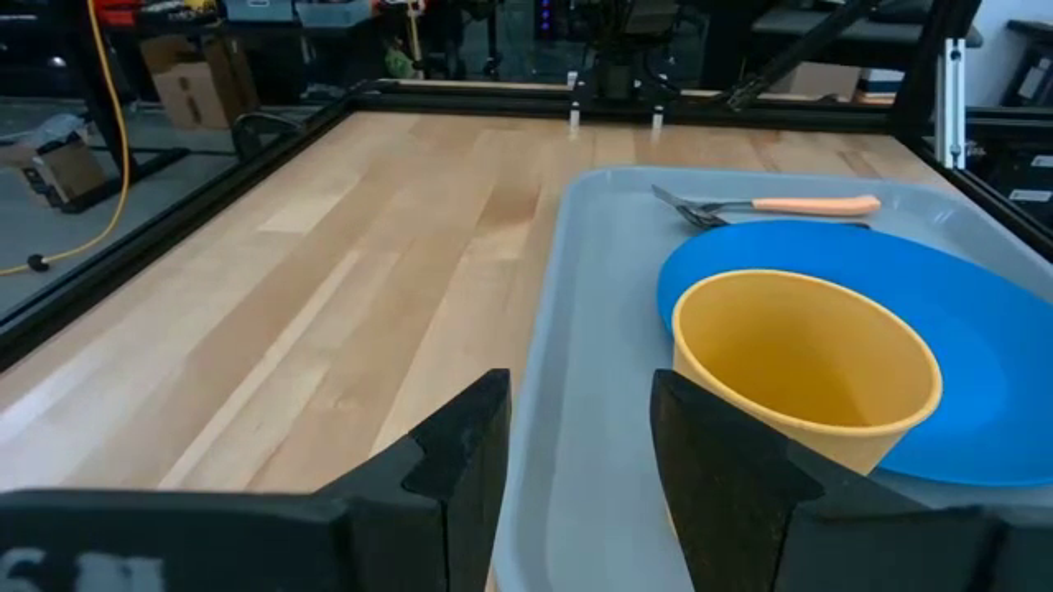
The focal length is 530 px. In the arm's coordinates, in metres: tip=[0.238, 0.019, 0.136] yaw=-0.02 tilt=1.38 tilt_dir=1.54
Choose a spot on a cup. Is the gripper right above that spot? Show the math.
Cup: pixel (805, 370)
Spot straight below the gripper: below the picture
Error right in the picture ≈ 0.099 m
Error up in the picture ≈ 0.081 m
Picture right, in the arm's axes = (cos(yaw), sin(yaw)) = (cos(-0.02), sin(-0.02)) = (1.000, -0.020)
Picture up, in the arm's axes = (-sin(yaw), cos(yaw)) = (0.020, 1.000)
Move = error right × picture right + error up × picture up = 0.099 × (1.000, -0.020) + 0.081 × (0.020, 1.000) = (0.101, 0.079) m
New position = tip + move = (0.238, 0.019) + (0.101, 0.079) = (0.339, 0.098) m
Length of the move = √(0.101² + 0.079²) = 0.128 m
Lined up (within 0.02 m)? 0.128 ≥ 0.02, so no
